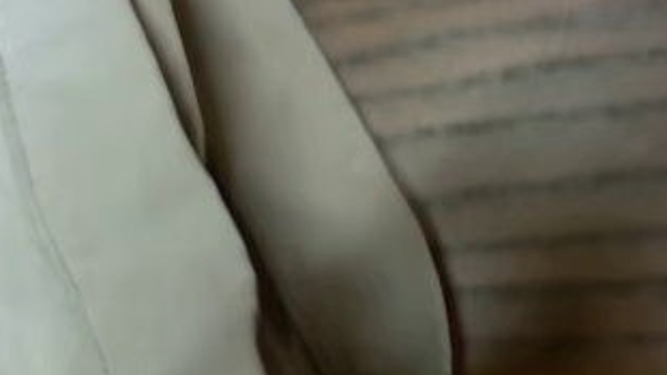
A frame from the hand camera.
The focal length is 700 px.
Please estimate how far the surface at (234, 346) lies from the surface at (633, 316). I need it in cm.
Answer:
7.2
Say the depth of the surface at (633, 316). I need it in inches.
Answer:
4.7
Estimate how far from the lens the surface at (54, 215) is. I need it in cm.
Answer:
14.2
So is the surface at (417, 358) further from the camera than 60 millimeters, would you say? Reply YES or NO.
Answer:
YES
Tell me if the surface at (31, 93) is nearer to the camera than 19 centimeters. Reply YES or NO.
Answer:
YES
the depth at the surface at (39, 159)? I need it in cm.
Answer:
14.3
